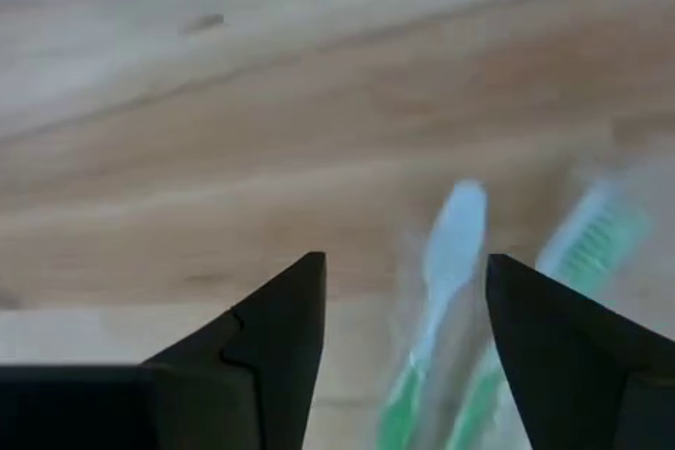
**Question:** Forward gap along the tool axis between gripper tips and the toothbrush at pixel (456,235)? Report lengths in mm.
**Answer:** 30

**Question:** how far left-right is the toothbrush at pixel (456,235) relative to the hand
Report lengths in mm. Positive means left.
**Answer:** -17

